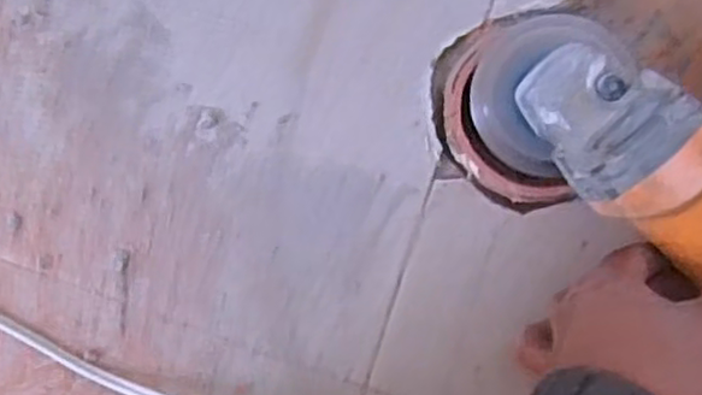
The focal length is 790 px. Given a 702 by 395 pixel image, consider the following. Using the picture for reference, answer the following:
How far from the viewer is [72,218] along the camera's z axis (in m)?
0.482

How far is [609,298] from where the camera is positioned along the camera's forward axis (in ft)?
1.355

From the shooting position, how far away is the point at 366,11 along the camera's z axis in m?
0.503

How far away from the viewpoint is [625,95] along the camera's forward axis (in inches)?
17.64

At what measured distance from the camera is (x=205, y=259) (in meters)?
0.491

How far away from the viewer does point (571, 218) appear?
1.722 feet

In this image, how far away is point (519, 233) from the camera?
51.2 cm

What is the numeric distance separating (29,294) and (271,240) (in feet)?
0.512

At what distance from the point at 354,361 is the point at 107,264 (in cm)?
16.4

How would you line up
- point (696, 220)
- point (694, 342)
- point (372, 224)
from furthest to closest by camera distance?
point (372, 224) > point (696, 220) > point (694, 342)

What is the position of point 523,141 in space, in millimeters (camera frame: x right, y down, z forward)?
(104, -36, 518)

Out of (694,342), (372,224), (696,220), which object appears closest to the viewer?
(694,342)

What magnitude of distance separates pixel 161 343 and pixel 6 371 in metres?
0.100

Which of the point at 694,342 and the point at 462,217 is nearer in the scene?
the point at 694,342

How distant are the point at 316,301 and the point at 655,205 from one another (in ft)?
0.642

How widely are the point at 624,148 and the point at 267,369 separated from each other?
239 mm

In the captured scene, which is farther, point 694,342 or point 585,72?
point 585,72

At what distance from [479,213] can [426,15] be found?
0.128 meters

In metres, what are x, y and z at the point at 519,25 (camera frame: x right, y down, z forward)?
(0.104, -0.109, 0.520)

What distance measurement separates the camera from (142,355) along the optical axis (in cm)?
48.5

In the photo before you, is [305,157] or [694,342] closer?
[694,342]

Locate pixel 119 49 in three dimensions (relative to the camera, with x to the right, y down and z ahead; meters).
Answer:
(-0.147, -0.094, 0.486)

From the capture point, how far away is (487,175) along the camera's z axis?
51.2 cm
